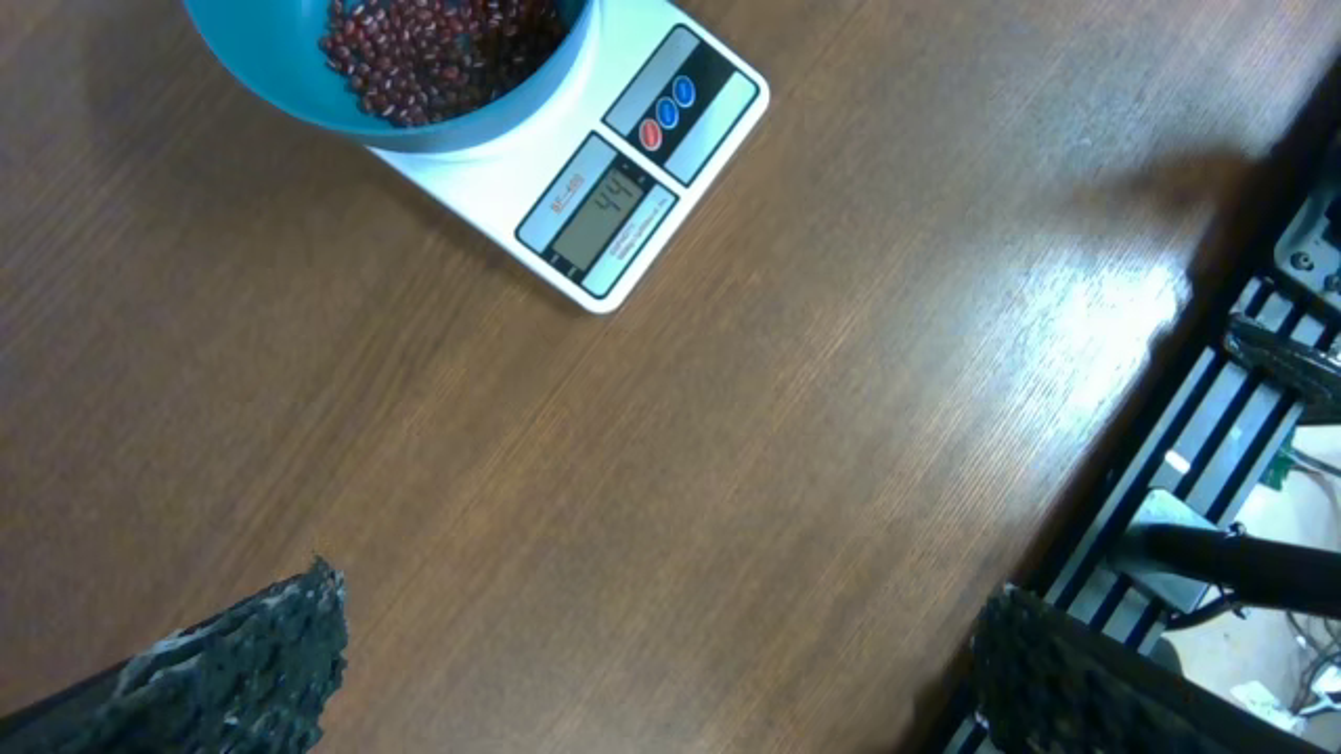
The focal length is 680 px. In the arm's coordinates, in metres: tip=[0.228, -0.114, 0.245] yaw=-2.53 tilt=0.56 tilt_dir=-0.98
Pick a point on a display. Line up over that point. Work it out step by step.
Display: pixel (608, 208)
Going straight down, the gripper lands at: (661, 494)
Error right in the image ~ -0.028 m
Error up in the image ~ 0.144 m
Image right, in the arm's axes = (cos(yaw), sin(yaw)) = (cos(-2.53), sin(-2.53)) = (-0.819, -0.574)
Image up, in the arm's axes = (-sin(yaw), cos(yaw)) = (0.574, -0.819)
Move = error right * image right + error up * image up = -0.028 * (-0.819, -0.574) + 0.144 * (0.574, -0.819) = (0.106, -0.102) m
New position = tip + move = (0.228, -0.114) + (0.106, -0.102) = (0.334, -0.216) m
Distance to move = sqrt(0.106**2 + (-0.102)**2) = 0.147 m
Lined up already (within 0.02 m)? 0.147 >= 0.02, so no
